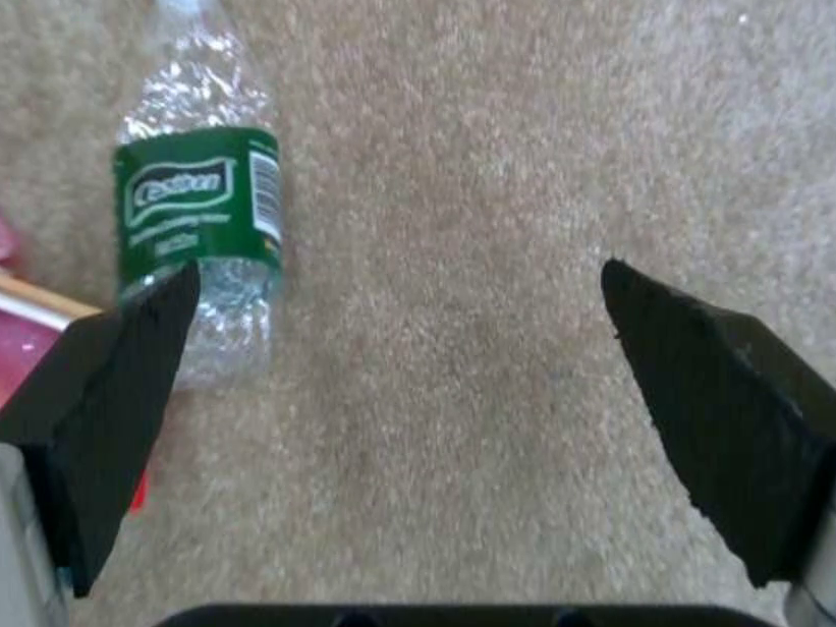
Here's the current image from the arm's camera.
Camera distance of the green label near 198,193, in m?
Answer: 0.198 meters
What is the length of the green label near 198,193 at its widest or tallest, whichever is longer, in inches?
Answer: 2.6 inches
